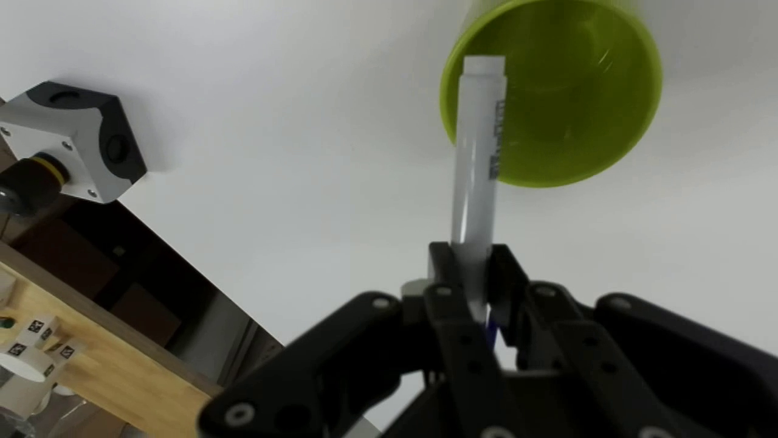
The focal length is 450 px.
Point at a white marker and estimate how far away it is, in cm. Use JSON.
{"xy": [482, 81], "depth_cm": 14.5}
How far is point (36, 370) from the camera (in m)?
0.872
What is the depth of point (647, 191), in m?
0.307
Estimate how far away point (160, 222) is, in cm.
48.6
